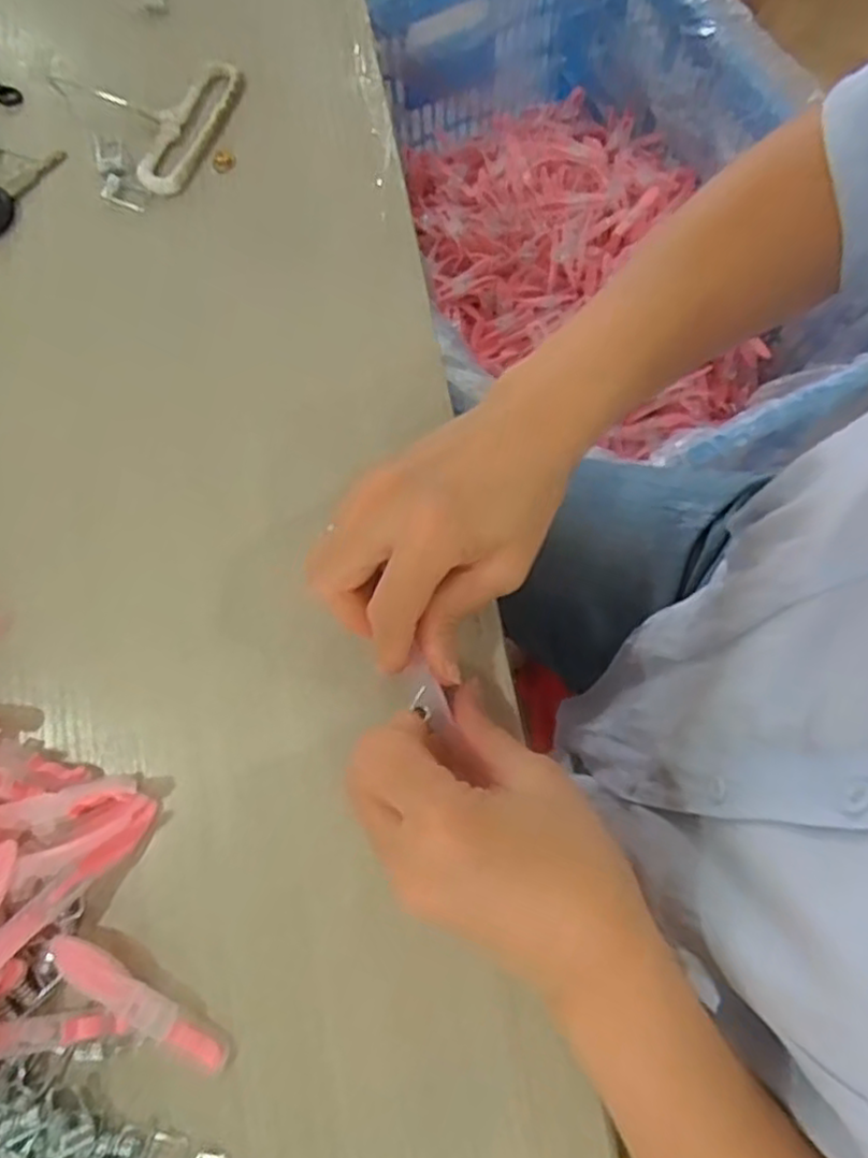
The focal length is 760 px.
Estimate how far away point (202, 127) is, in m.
0.395
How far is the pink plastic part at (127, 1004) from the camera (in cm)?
29.2
